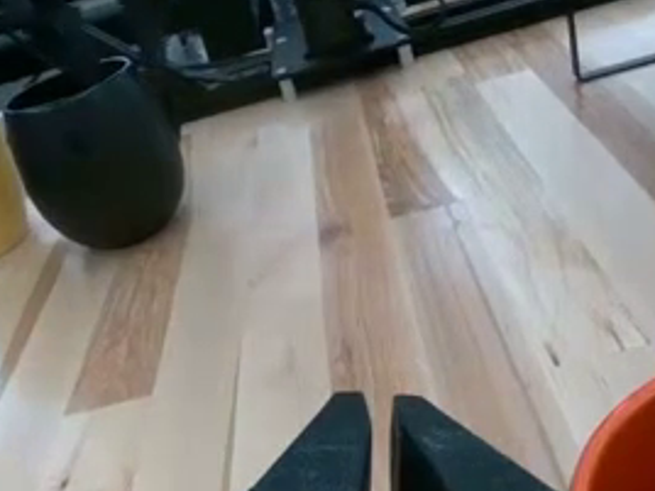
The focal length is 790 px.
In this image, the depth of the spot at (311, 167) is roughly 0.574 m.
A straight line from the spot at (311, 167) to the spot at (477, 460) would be 0.498 m long.
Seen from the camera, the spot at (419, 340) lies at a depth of 0.366 m.
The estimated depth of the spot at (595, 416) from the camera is 0.297 m.
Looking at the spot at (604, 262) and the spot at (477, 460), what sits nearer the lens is the spot at (477, 460).
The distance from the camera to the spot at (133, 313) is 0.457 m.
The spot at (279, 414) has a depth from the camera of 0.345 m.
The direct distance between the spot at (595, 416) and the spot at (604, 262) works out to 0.106 m.
